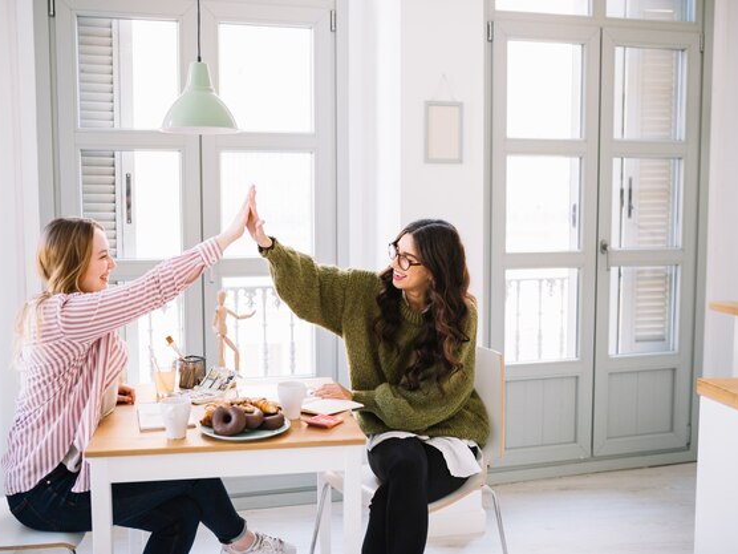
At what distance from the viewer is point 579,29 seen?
357 cm

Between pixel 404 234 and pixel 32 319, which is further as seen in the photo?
pixel 404 234

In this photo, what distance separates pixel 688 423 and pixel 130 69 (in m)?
3.21

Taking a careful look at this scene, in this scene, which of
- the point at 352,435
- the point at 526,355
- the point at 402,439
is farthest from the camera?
the point at 526,355

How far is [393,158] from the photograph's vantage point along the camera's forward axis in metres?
3.19

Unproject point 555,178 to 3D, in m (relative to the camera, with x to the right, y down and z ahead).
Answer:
(0.90, -0.47, 3.66)

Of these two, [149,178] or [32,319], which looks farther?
[149,178]

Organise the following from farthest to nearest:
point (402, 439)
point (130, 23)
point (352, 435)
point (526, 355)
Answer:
1. point (526, 355)
2. point (130, 23)
3. point (402, 439)
4. point (352, 435)

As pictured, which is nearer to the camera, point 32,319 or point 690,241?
point 32,319

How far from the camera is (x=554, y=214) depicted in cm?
368

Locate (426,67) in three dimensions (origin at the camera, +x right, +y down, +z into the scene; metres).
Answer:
(0.24, -0.87, 3.14)

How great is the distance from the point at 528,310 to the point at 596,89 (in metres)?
1.10

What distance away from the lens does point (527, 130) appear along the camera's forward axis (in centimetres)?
359

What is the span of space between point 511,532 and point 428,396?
3.67ft

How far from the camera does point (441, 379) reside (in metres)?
2.28

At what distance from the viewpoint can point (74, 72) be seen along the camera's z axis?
3.06 metres

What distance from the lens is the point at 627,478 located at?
371cm

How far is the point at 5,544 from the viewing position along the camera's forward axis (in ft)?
5.92

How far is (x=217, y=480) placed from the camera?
82.2 inches

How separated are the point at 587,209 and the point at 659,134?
22.5 inches

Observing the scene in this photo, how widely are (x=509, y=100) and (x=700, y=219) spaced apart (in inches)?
46.8

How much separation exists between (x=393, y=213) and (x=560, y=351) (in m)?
1.19

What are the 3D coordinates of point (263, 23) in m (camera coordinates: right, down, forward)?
(-0.45, -1.09, 3.24)
